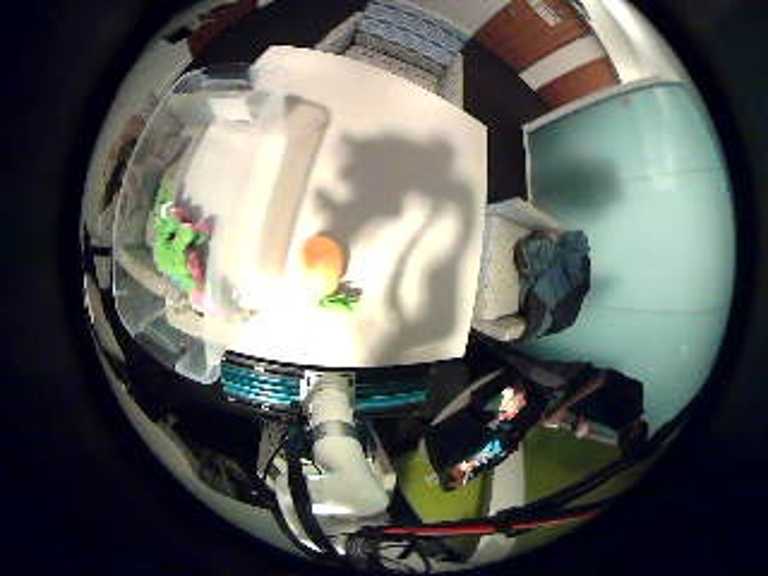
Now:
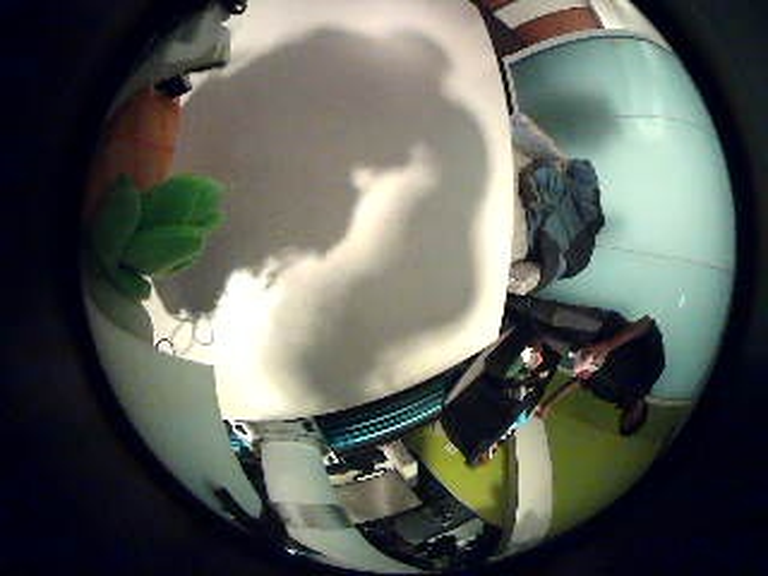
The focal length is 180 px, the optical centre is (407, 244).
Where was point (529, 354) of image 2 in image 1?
[511, 393]
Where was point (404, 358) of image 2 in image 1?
[410, 345]
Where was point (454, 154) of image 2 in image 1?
[443, 260]
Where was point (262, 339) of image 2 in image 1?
[361, 322]
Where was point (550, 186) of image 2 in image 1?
[541, 254]
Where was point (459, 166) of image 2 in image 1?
[445, 265]
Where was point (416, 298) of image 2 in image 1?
[419, 318]
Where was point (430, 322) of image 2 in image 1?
[424, 331]
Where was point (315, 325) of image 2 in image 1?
[381, 320]
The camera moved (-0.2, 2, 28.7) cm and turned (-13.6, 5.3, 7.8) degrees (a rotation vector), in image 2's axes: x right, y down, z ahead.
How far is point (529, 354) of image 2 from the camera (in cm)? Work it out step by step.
Same point in image 1: (511, 393)
Lens distortion: too large to triangulate
Depth by eye ~ 76.9 cm
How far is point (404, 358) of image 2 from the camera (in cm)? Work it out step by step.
Same point in image 1: (410, 345)
Lens distortion: too large to triangulate
Depth by eye ~ 18.2 cm
